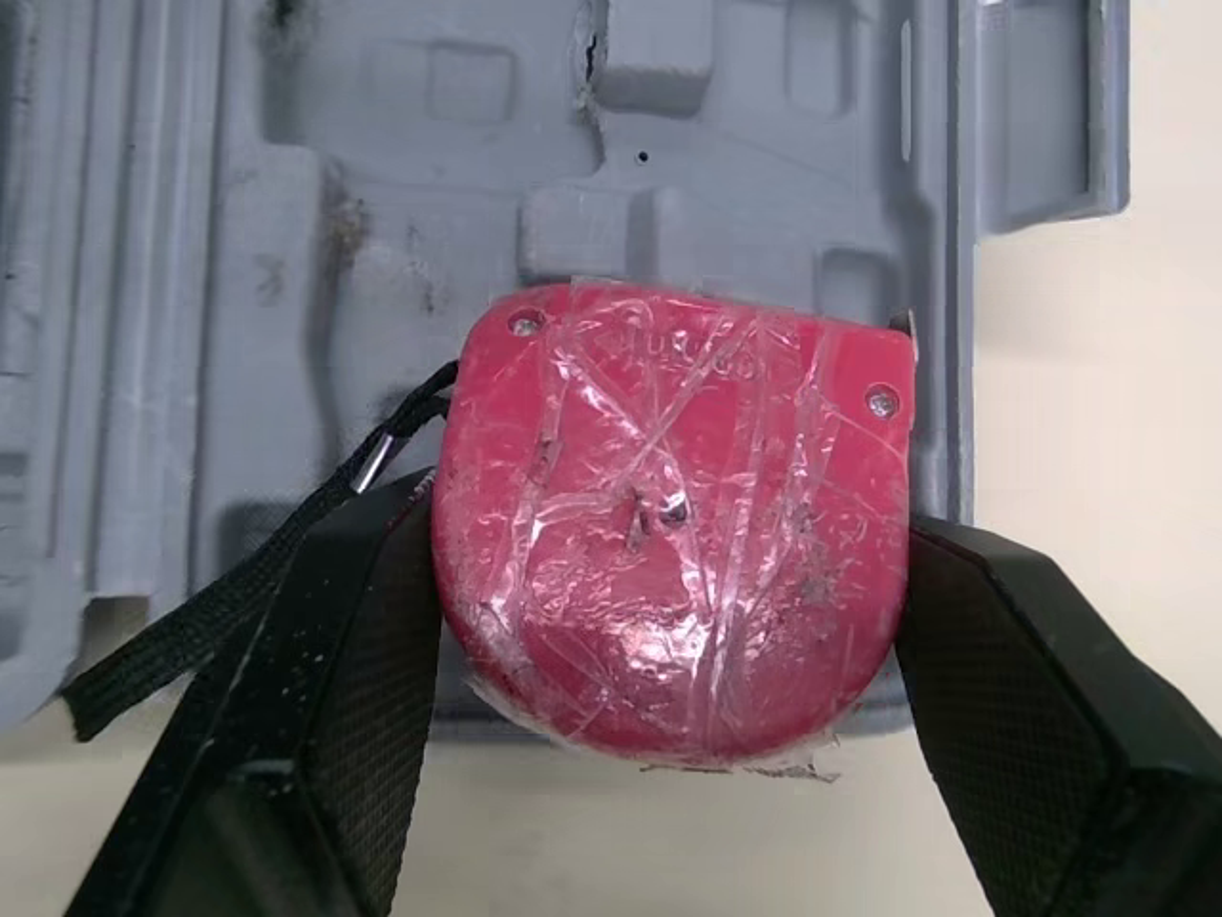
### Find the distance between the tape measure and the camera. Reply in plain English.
Around 8.4 centimetres.

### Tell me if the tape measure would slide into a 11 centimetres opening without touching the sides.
yes

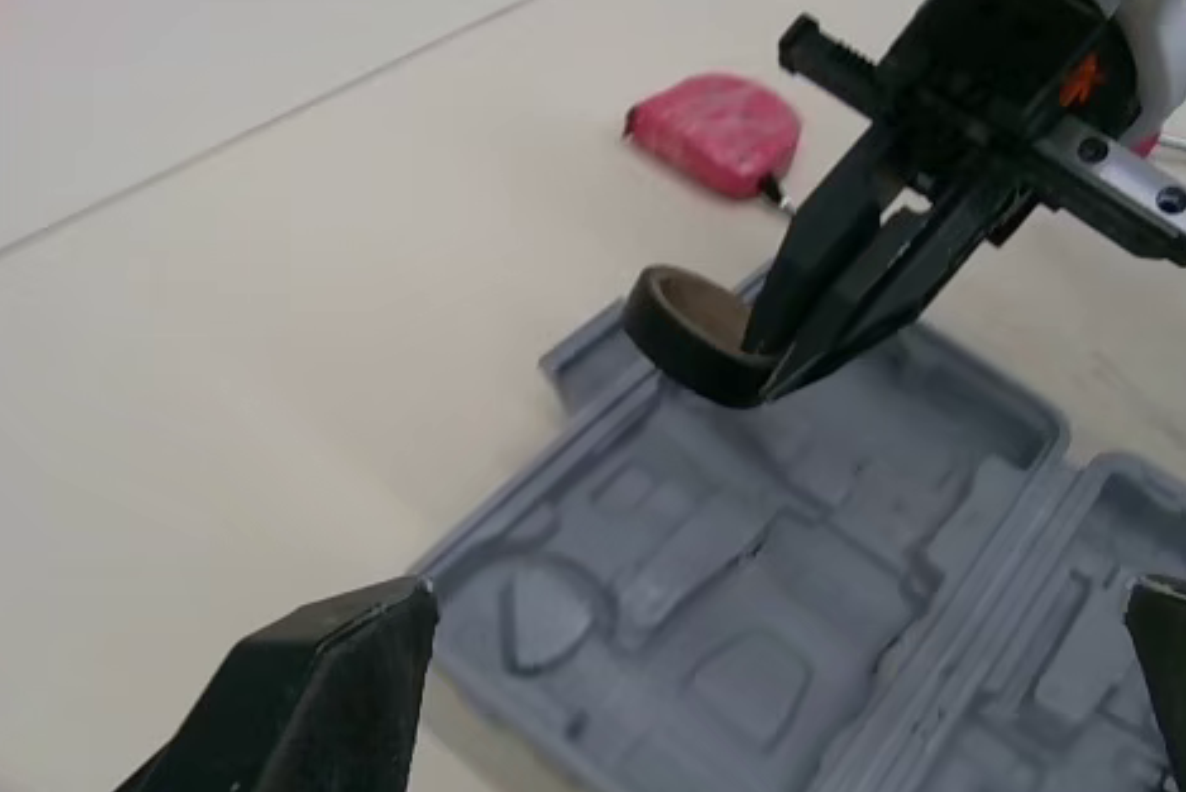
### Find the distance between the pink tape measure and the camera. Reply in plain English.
Around 40.3 centimetres.

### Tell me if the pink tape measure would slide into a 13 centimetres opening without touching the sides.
yes

